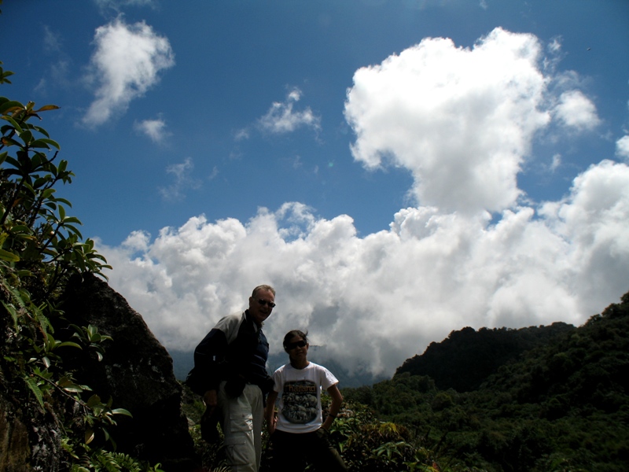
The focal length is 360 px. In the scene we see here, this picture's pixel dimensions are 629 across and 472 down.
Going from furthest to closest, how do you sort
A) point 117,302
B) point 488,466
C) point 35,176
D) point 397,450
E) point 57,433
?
point 488,466 → point 397,450 → point 117,302 → point 35,176 → point 57,433

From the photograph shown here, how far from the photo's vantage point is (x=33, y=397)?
77.9 inches

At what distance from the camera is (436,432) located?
5356cm

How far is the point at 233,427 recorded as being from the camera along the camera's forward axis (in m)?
3.06

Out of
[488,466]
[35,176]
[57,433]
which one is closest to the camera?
[57,433]

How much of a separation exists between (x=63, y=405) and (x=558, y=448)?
2374 inches

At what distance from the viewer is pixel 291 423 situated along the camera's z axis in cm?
358

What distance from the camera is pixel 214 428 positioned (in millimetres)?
3148

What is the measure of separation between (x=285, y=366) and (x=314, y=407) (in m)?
0.52

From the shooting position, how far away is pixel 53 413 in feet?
6.87

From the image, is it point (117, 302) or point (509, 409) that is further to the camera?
point (509, 409)

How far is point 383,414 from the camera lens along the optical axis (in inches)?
2078

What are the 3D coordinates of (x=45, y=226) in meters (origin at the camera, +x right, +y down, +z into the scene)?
(-2.19, -0.07, 2.96)

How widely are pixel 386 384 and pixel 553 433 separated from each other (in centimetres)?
2623

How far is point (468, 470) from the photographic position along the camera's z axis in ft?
18.0

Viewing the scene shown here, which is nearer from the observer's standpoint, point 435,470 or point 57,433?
point 57,433

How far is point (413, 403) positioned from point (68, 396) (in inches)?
3108

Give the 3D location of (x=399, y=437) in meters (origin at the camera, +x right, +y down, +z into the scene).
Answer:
(1.14, 2.72, 4.89)

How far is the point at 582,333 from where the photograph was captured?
73.3 metres

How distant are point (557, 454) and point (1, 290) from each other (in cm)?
5664

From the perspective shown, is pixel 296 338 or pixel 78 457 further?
pixel 296 338

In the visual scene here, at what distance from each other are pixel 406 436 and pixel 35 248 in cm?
491

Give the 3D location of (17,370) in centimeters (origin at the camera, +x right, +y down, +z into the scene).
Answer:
(-157, 71, 192)
